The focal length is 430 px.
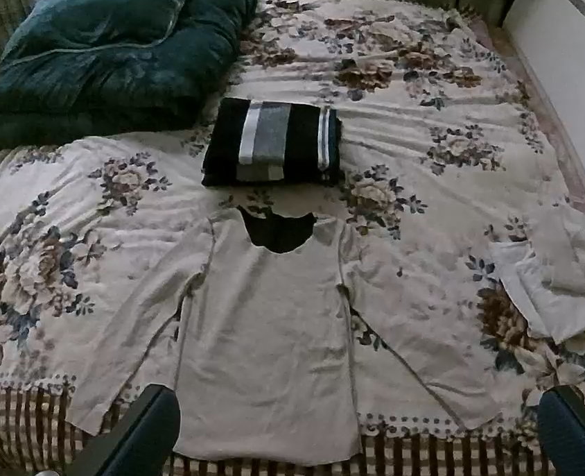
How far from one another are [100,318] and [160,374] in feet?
0.464

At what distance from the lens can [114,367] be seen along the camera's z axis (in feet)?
1.733

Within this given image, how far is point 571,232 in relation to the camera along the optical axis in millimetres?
627

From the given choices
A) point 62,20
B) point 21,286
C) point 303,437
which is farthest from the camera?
point 62,20

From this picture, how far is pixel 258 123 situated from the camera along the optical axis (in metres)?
0.785

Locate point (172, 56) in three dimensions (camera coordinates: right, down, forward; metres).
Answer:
(-0.277, -0.401, 0.869)

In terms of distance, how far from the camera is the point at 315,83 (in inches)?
36.69

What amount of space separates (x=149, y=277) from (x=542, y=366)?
0.587 metres

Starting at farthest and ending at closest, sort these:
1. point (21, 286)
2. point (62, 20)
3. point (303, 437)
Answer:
point (62, 20) → point (21, 286) → point (303, 437)

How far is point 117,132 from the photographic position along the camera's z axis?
89.3cm

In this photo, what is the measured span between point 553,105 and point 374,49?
19.41 inches

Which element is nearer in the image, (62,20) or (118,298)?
(118,298)

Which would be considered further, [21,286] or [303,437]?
[21,286]

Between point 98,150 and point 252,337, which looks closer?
point 252,337

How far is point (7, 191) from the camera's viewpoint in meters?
0.806

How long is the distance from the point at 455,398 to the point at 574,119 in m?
0.812

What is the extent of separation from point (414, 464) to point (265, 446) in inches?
7.13

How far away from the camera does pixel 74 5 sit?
3.153 ft

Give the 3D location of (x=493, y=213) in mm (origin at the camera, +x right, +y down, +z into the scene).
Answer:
(341, -46, 677)

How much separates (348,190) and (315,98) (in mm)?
286

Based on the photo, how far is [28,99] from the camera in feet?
2.880

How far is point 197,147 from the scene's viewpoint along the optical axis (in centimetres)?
81.2

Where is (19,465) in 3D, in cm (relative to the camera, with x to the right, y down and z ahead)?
(-42.8, 32.3, 48.0)
